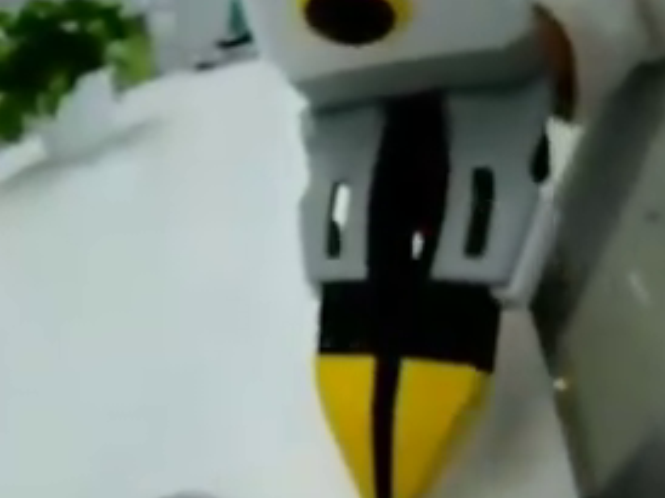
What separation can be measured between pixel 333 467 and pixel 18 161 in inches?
40.85

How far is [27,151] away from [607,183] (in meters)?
1.153

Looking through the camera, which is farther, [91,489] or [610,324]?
[610,324]

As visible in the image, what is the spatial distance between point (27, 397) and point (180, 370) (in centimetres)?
9.0

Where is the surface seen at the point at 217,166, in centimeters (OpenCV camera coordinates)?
(-12.2, -8.9, 53.6)

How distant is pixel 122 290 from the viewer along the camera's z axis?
0.317 meters

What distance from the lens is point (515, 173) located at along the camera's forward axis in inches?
5.29

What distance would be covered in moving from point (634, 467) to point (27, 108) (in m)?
0.853

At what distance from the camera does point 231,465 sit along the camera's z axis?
0.175 meters

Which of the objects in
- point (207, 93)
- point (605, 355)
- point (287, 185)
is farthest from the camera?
point (207, 93)

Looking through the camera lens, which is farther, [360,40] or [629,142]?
[629,142]

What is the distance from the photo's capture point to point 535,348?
208mm

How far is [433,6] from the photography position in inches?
4.54

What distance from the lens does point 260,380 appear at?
21.7 centimetres

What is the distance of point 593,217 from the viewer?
0.761ft

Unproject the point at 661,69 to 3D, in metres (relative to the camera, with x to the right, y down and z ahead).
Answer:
(0.156, -0.093, 0.204)

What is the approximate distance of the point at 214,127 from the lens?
741 millimetres

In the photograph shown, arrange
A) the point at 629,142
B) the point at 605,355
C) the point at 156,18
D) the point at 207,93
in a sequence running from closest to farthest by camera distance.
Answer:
the point at 605,355
the point at 629,142
the point at 207,93
the point at 156,18

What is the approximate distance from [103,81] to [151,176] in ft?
1.086

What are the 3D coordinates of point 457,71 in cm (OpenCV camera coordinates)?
(3.4, -5.1, 13.8)

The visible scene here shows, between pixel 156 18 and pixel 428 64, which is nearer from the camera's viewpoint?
pixel 428 64

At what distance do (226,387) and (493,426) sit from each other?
0.113m

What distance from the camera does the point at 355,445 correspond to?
13.8 centimetres
